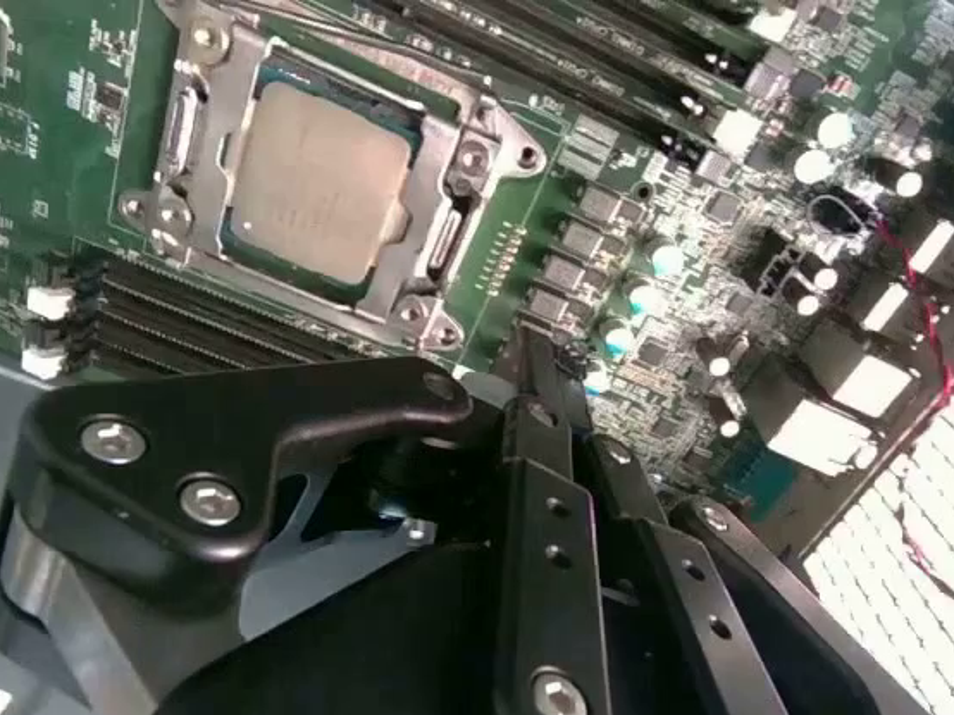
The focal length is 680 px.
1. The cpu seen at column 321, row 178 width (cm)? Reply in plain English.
4.4 centimetres
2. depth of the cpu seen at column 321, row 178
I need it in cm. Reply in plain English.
Roughly 17.6 centimetres.
